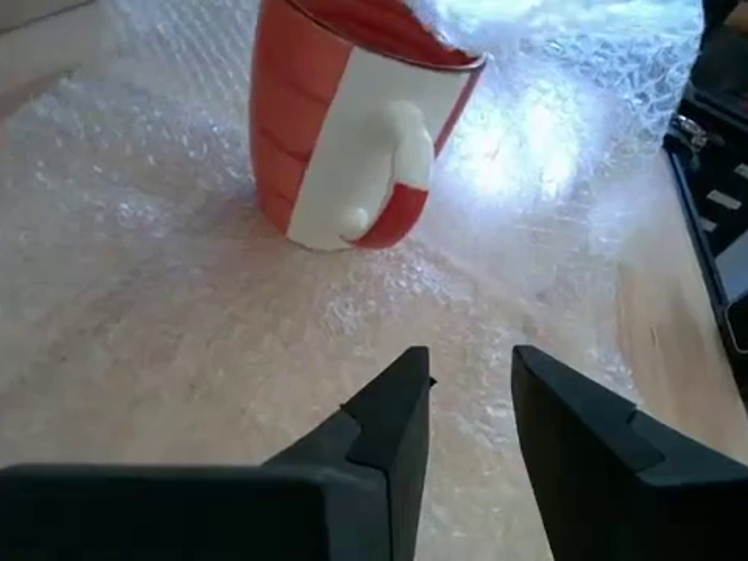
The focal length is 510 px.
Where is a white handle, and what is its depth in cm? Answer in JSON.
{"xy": [413, 153], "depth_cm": 16.5}
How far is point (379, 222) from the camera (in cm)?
18.3
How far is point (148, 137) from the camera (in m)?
0.25
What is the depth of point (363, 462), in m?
0.06
